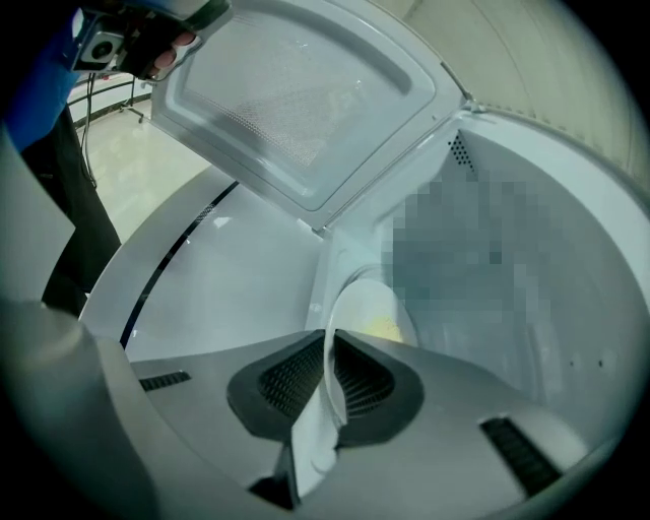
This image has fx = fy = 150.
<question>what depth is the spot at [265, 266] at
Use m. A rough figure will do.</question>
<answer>~0.16 metres</answer>
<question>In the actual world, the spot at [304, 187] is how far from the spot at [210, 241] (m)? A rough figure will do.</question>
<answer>~0.12 metres</answer>
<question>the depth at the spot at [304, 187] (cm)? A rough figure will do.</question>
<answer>~18 centimetres</answer>
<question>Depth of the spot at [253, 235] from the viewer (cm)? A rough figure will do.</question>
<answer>~17 centimetres</answer>
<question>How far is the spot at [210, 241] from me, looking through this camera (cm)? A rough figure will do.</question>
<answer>~14 centimetres</answer>
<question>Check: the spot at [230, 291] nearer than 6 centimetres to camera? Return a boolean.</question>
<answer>False</answer>
